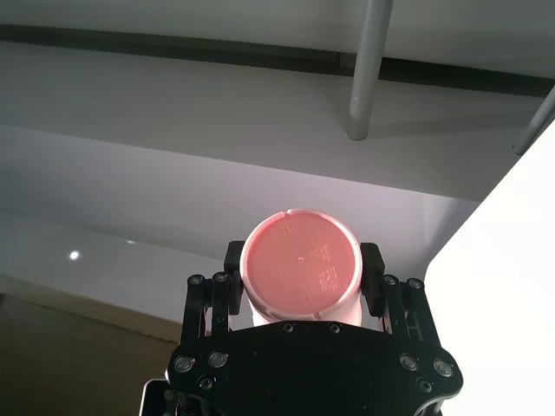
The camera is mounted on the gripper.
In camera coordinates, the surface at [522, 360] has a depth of 37.5 centimetres.
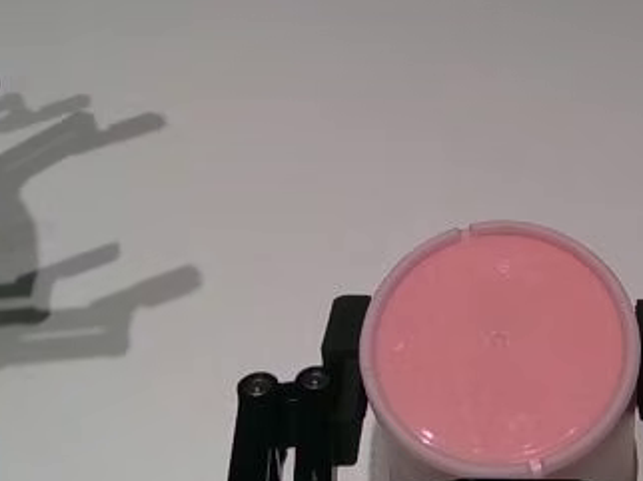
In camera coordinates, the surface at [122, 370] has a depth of 26.3 centimetres.
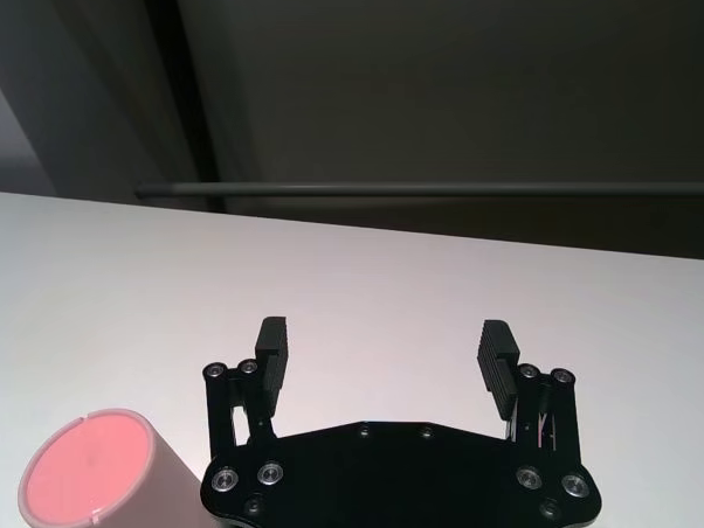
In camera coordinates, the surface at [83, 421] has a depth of 20.0 centimetres.
